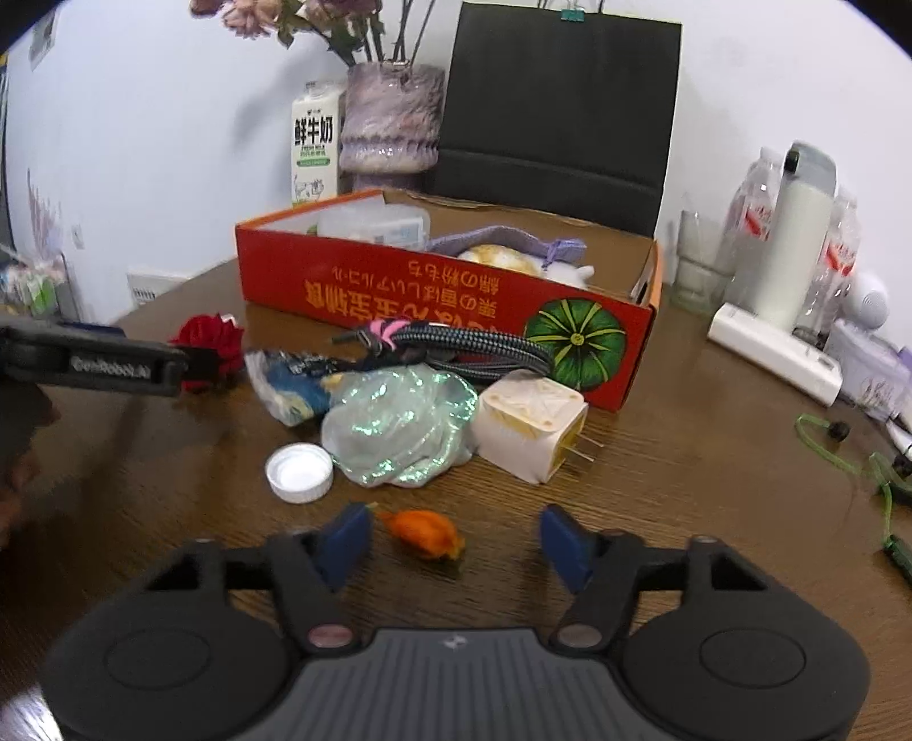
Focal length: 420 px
If you push the bottle cap at column 299, row 472 toward the centre of the photo, on which side of it are you, right or left?
[A] left [B] right
Answer: [A] left
Would the bottle cap at column 299, row 472 be in the half of this photo touching the neighbouring image if the neighbour went on the right?
[A] yes [B] no
Answer: [B] no
